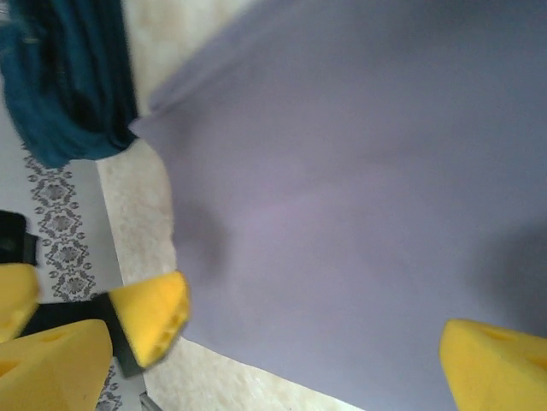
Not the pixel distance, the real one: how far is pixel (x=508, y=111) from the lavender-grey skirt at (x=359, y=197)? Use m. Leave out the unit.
0.072
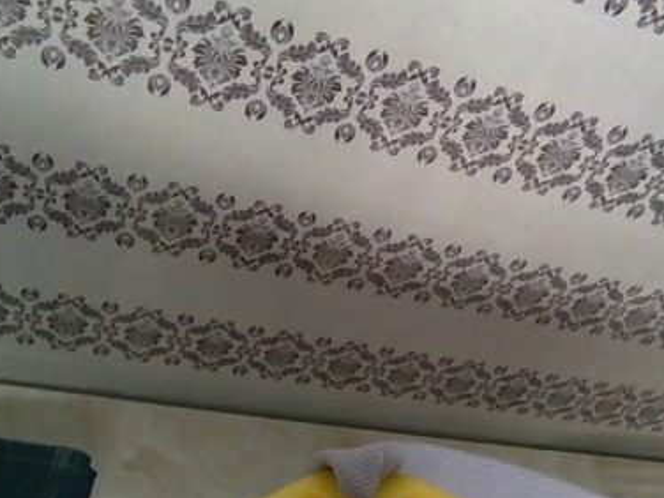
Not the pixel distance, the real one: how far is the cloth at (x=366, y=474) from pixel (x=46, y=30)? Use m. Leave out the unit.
0.374
